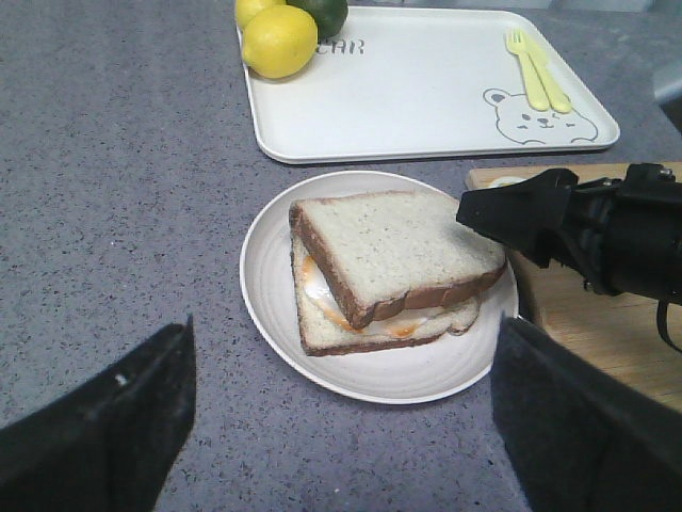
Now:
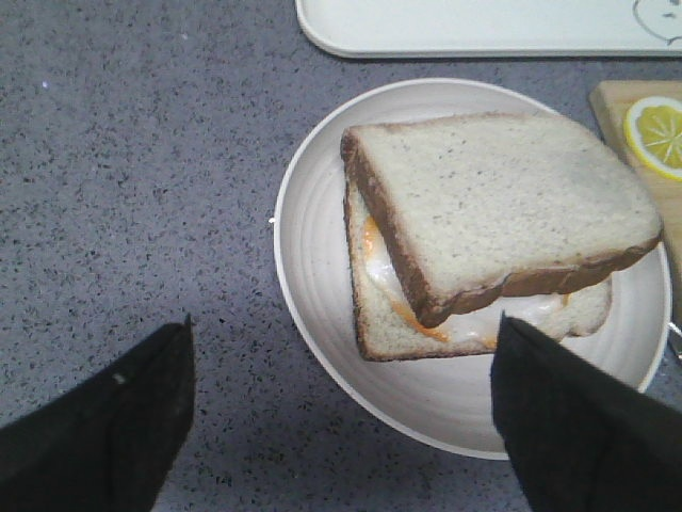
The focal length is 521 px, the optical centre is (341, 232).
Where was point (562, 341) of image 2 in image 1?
[451, 340]
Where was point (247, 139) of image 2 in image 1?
[221, 219]
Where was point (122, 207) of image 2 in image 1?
[132, 266]
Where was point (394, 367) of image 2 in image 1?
[328, 360]
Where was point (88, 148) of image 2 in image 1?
[109, 230]
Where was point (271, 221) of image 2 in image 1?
[238, 269]
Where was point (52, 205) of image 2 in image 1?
[82, 267]
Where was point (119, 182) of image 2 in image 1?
[130, 251]
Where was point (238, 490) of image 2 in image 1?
[215, 449]
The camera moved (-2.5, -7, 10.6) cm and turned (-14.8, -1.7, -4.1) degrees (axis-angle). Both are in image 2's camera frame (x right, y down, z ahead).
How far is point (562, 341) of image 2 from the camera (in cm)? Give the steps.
Match in image 1: (451, 340)
Lens distortion: small
Corrected for the turn = (451, 340) rotated by (14.8, 1.7, 4.1) degrees = (462, 212)
Disparity in y = 212 − 341 = -129 px
Pixels from centre = 212 − 232 = -20 px
Depth = (focal length × move down − pixels from centre × move ahead) ÷ disparity = (521 × (-7) − (-20) × 10.6) ÷ (-129) = (-3647 − (-212)) ÷ (-129) = -3435 ÷ (-129) = 26.6 cm
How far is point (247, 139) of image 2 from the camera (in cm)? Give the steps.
Match in image 1: (221, 219)
Lens distortion: small
Corrected for the turn = (221, 219) rotated by (14.8, 1.7, 4.1) degrees = (239, 72)
Disparity in y = 72 − 139 = -67 px
Pixels from centre = 72 − 232 = -160 px
Depth = (focal length × move down − pixels from centre × move ahead) ÷ disparity = (521 × (-7) − (-160) × 10.6) ÷ (-67) = (-3647 − (-1696)) ÷ (-67) = -1951 ÷ (-67) = 29.1 cm
